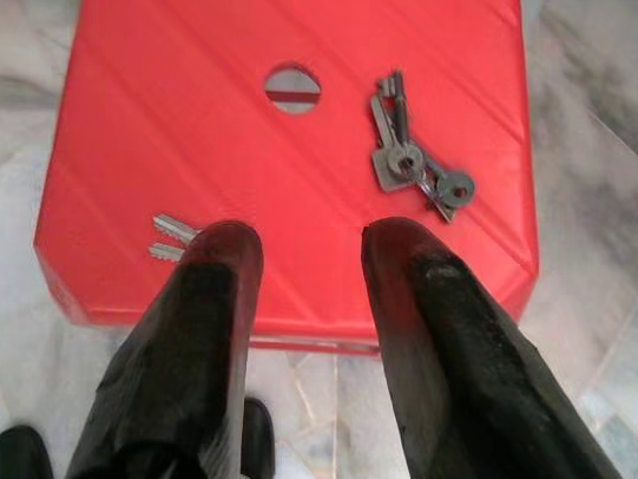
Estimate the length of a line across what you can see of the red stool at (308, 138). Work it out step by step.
True size ≈ 25.8 cm
Endpoints: (56, 138), (528, 138)
Size in the image = 528 − 56 = 472 px
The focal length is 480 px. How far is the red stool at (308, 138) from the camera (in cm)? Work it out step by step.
Distance from the camera = focal length × true size ÷ size in the image = 480 × 25.8 ÷ 472 = 26.2 cm
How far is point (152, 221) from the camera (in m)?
0.247
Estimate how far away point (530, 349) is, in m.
0.060
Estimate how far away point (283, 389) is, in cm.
63.9
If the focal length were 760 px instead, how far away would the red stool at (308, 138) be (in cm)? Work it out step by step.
Distance from the camera = focal length × true size ÷ size in the image = 760 × 25.8 ÷ 472 = 41.5 cm
